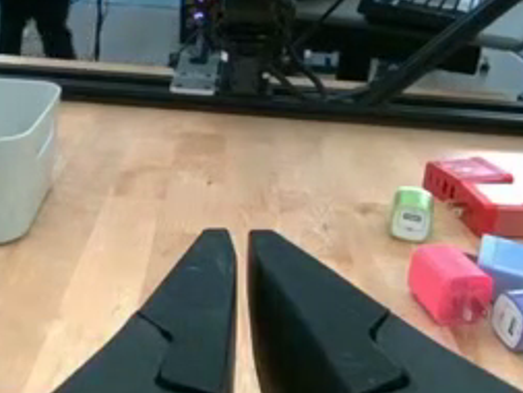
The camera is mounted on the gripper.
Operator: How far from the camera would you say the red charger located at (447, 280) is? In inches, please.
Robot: Close to 16.4 inches.
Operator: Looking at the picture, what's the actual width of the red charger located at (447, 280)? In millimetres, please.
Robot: Roughly 51 millimetres.
